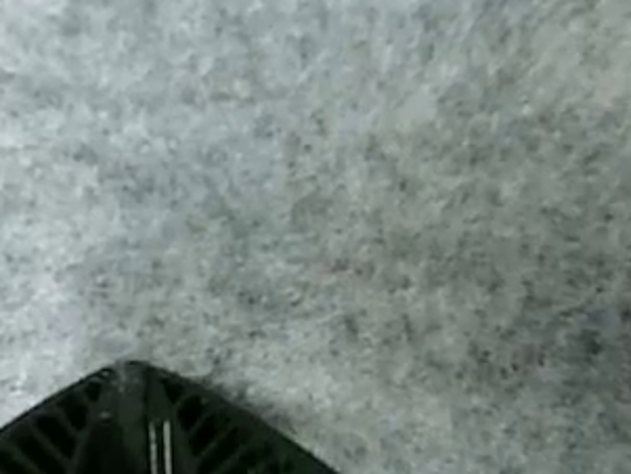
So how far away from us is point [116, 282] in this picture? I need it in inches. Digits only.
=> 4.3
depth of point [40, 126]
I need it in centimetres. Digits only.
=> 10.2
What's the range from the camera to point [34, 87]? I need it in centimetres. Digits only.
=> 10.0
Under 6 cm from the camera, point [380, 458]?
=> No.
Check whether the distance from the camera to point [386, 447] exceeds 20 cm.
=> No.
